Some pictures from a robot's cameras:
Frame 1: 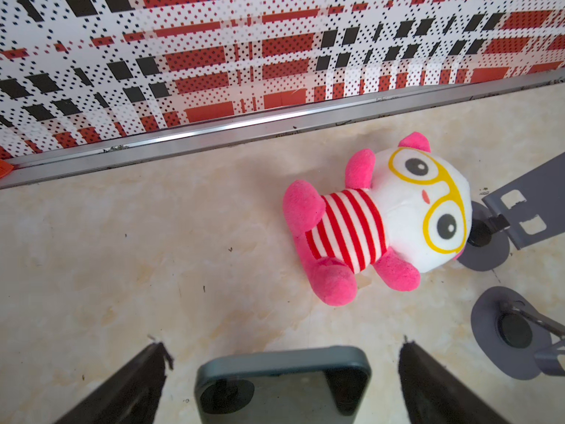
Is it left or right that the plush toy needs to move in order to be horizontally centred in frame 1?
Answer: Left.
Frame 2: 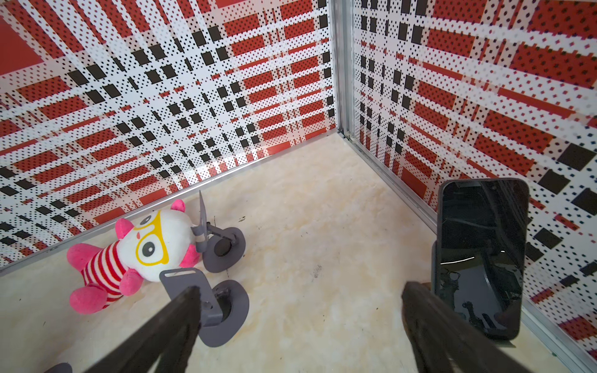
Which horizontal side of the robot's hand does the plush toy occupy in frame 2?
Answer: Left.
